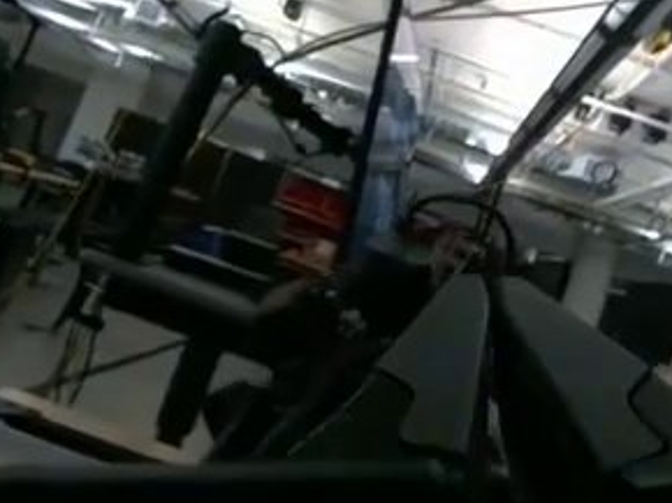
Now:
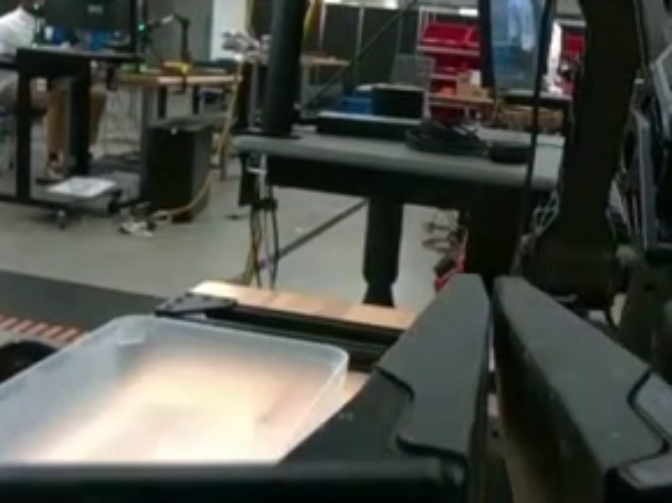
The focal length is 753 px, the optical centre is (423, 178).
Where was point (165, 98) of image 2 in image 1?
out of view
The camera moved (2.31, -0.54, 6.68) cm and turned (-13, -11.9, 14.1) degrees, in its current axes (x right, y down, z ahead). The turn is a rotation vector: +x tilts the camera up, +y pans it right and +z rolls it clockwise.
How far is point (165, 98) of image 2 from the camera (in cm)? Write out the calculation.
Match in image 1: out of view, so can't triangulate
Depth ≈ 498.0 cm
